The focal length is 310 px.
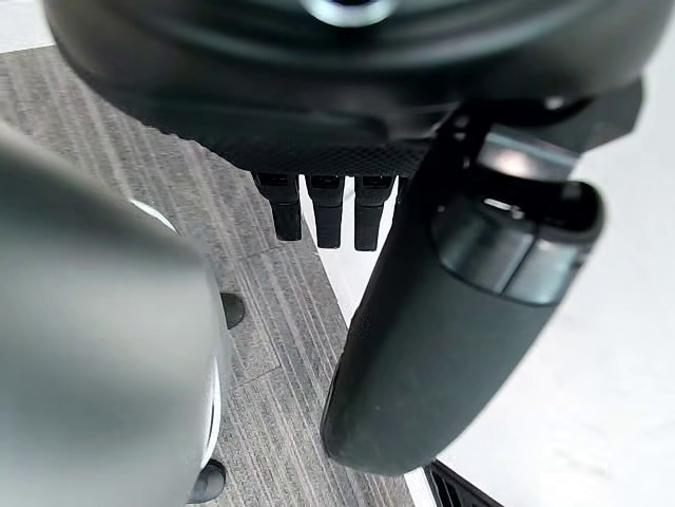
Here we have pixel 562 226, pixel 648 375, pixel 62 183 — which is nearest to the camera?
pixel 562 226

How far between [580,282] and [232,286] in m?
0.511

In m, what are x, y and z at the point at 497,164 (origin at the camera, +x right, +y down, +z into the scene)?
(0.020, -0.014, 0.044)

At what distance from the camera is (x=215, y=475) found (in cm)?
51.5

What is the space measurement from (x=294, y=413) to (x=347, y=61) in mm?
617

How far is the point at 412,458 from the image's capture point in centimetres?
6.9

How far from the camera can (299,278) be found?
1.991 ft

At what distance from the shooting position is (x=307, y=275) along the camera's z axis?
2.014 ft

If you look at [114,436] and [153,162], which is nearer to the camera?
[114,436]

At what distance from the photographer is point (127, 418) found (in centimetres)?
8.6

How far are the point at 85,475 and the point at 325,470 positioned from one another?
0.602 m

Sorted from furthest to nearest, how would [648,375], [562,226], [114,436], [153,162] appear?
[153,162], [648,375], [114,436], [562,226]

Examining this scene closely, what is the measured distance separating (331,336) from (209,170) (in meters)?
0.381

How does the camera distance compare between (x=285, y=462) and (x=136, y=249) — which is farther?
(x=285, y=462)

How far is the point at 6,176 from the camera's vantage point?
9.1cm

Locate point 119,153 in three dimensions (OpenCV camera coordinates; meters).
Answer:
(-0.384, -0.187, 0.520)

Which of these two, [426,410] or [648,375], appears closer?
[426,410]

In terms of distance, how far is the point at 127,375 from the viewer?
8.8cm

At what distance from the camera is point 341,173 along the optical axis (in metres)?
0.081

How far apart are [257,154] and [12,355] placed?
0.070 m

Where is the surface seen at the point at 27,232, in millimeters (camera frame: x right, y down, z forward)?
(-86, -9, 82)

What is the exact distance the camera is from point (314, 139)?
0.060 m
